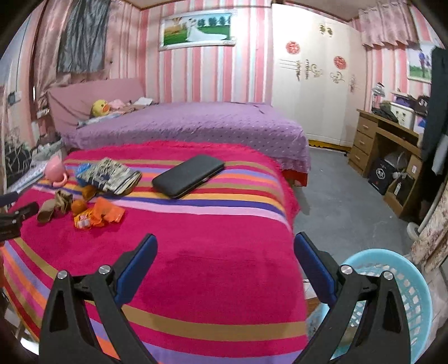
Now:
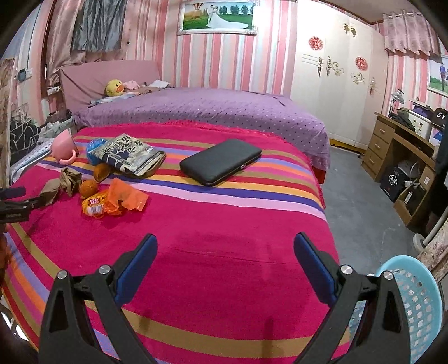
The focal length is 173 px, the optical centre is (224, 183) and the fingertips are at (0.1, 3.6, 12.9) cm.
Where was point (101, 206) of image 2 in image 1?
[88, 220]
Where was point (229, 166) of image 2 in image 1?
[192, 180]
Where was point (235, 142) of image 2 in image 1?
[201, 158]
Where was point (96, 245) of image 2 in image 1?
[86, 251]
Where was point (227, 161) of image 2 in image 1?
[191, 176]
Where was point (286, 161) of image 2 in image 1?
[249, 170]
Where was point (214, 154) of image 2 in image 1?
[181, 170]
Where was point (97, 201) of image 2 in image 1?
[85, 216]
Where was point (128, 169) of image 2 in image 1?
[109, 189]
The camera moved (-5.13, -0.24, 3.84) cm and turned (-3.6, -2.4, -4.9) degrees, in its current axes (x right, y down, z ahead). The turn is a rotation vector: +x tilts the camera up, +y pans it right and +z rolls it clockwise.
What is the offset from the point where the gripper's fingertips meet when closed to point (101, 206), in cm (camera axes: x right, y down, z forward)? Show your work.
Match in image 1: (88, 220)
Lens distortion: too large to triangulate
Depth by eye ≈ 18.5 cm
Right of the camera ≈ -16.4 cm
Down from the camera ≈ 3.0 cm
From the fingertips = (right, down, depth) - fingertips = (-16.4, 3.0, 18.5) - (0.1, 3.6, 12.9) = (-16.5, -0.6, 5.6) cm
If I closed now, would that point be between the fingertips? no
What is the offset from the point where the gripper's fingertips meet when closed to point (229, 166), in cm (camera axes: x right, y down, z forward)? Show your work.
Match in image 1: (192, 180)
Lens distortion: small
Without the rotation = (192, 180) rotated by (3.6, 2.4, 4.9) degrees = (200, 167)
Disparity in x = 200 - 229 = -29 px
Pixels from centre = 200 - 224 = -24 px
Depth = (focal length * move right - pixels from centre * move ahead) / disparity = (173 * (-5.13) - (-24) * 3.84) / (-29) = (-887.49 - (-92.16)) / (-29) = -795.33 / (-29) = 27.4 cm
Right of the camera = (x - centre x) * depth / focal length = (229 - 224) * 27.4 / 173 = 0.8 cm
Down from the camera = (y - centre y) * depth / focal length = (166 - 183) * 27.4 / 173 = -2.7 cm
From the fingertips = (right, down, depth) - fingertips = (0.8, -2.7, 27.4) - (0.1, 3.6, 12.9) = (0.7, -6.3, 14.5) cm
If I closed now, would that point be between the fingertips? no
